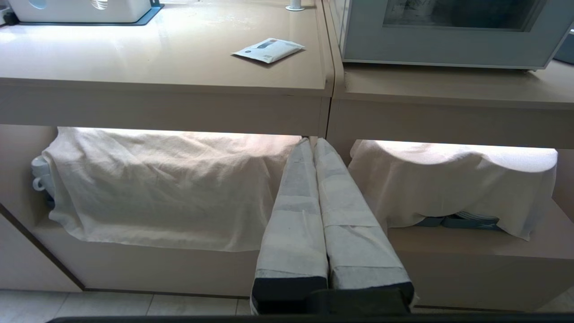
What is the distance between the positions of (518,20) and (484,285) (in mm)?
826

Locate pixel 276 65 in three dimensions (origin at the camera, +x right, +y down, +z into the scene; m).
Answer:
(-0.021, -0.193, 0.559)

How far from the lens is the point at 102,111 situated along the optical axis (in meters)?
0.542

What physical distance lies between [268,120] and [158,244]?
0.547 meters

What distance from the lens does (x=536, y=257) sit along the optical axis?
2.730 feet

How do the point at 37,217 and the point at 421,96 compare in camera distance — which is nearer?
the point at 421,96

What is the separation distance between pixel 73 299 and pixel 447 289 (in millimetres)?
1361

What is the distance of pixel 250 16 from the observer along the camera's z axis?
0.786 metres

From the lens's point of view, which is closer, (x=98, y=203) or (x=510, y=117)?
(x=510, y=117)

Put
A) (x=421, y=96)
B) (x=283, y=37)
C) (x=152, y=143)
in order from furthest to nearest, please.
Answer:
1. (x=152, y=143)
2. (x=283, y=37)
3. (x=421, y=96)

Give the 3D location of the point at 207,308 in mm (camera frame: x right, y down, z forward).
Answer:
(-297, 530, 1091)

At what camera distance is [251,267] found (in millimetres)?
931

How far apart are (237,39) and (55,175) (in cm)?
65.1

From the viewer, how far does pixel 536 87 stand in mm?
525

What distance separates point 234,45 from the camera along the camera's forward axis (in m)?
0.633

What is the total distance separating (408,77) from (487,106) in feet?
0.460

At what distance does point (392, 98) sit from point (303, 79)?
0.157m

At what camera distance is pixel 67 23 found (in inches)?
28.20

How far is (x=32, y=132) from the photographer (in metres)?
0.829

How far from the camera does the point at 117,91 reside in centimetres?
51.1

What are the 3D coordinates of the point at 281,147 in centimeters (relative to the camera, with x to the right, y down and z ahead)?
(-1.5, -5.2, 81.7)

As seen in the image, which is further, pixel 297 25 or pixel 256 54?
pixel 297 25

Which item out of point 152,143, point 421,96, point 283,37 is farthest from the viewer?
point 152,143
